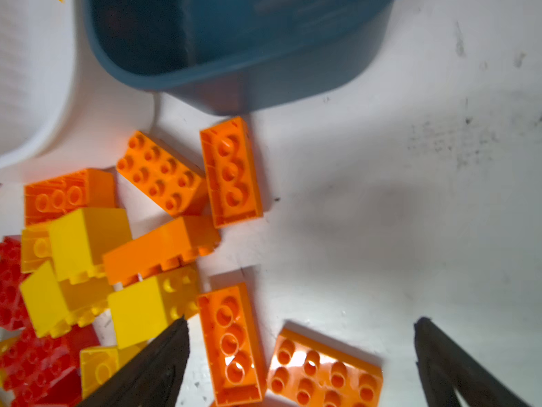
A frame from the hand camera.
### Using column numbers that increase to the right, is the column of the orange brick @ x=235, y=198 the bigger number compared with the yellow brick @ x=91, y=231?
yes

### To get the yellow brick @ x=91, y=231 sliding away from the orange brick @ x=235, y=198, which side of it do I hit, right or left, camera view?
right

